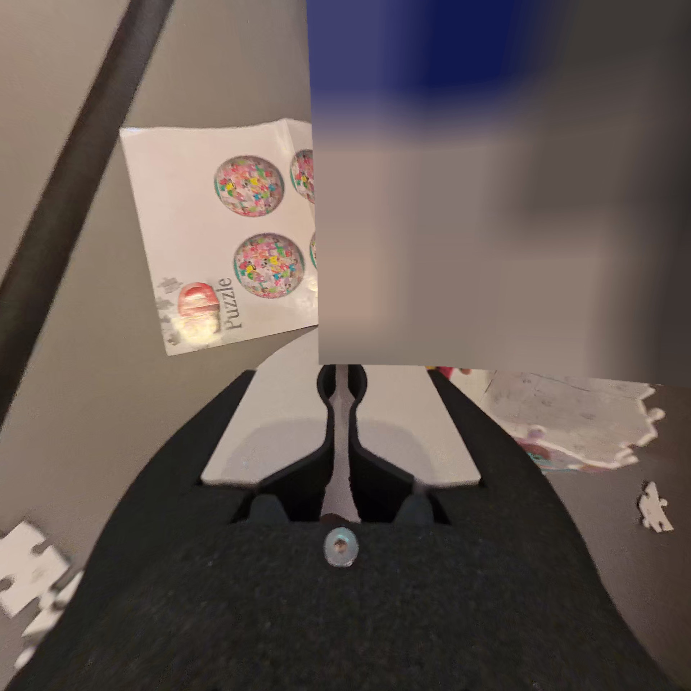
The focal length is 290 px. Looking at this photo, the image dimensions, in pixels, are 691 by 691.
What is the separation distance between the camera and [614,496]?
0.239m

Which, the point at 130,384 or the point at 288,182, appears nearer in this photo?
the point at 130,384

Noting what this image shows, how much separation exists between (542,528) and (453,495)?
1.6 cm

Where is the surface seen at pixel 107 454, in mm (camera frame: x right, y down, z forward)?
(-124, 57, 151)

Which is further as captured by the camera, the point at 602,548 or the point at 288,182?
the point at 602,548

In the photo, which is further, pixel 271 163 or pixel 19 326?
pixel 271 163

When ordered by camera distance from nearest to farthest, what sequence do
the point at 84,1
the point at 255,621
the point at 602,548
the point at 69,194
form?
1. the point at 255,621
2. the point at 69,194
3. the point at 84,1
4. the point at 602,548

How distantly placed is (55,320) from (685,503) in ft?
1.628

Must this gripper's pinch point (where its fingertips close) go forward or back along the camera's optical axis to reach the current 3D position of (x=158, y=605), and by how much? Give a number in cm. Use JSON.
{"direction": "back", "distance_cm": 10.1}

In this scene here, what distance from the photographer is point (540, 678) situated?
1.44 inches

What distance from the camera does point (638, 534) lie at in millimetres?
239

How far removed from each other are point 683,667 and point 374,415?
0.382 metres

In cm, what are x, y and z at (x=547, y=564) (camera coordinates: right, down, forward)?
(3.5, 3.8, 5.0)

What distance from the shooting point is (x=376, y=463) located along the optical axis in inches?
2.63

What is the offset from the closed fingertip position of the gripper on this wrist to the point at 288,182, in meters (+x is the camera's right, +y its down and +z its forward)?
(-0.039, -0.105, 0.062)

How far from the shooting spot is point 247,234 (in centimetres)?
19.3

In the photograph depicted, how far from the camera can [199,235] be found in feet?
0.603

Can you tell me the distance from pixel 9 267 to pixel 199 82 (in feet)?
0.551

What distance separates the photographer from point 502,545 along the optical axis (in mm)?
52

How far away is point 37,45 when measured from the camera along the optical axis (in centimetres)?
17.6

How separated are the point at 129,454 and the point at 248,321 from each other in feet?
0.312

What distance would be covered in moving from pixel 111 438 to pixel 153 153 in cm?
17.4

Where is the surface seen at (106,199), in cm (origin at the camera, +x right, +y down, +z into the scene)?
(-14.2, -8.7, 17.2)

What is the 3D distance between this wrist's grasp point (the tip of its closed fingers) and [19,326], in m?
0.168

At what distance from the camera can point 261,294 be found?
0.618ft

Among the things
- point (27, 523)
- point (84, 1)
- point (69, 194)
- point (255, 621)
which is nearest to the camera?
point (255, 621)

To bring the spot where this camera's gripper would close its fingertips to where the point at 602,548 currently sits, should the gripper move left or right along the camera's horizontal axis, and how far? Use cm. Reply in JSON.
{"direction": "right", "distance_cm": 20.3}
